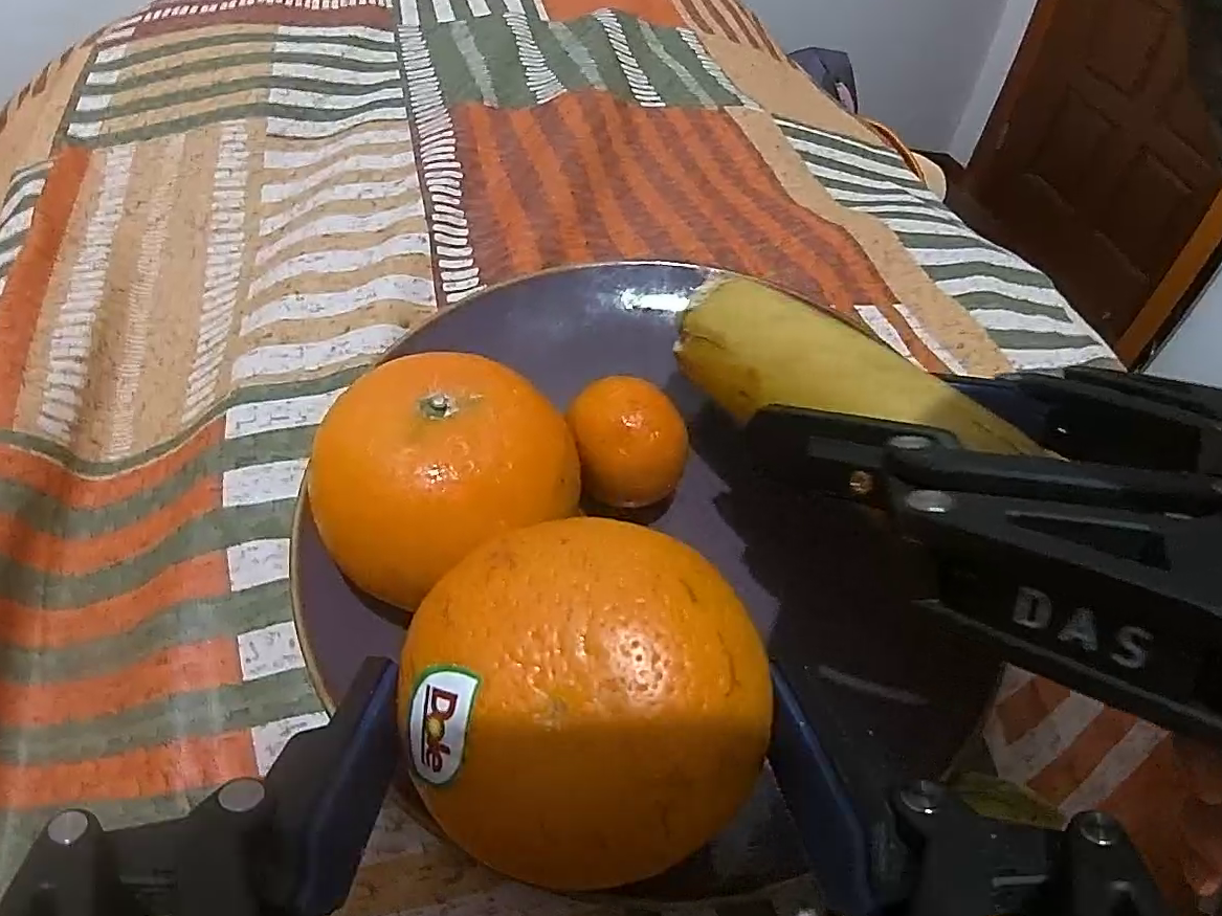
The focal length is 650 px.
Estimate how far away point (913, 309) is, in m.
0.245
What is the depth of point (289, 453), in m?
0.172
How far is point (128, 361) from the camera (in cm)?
19.8
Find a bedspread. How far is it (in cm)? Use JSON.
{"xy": [167, 351], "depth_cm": 20.4}
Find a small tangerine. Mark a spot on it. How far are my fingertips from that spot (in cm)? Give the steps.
Where the fingertips would meet: at (585, 669), depth: about 13.1 cm
Small tangerine: at (627, 440), depth: about 15.6 cm
Forward = object depth - fingertip depth = 15.6 - 13.1 = 2.5 cm
Right of the fingertips: about 1.0 cm
Down from the fingertips: about -5.0 cm
Total distance = sqrt(forward^2 + right^2 + down^2) = sqrt(2.5^2 + 1.0^2 + (-5.0)^2) = 5.7 cm
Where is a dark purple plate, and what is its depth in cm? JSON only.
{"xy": [554, 319], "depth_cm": 20.3}
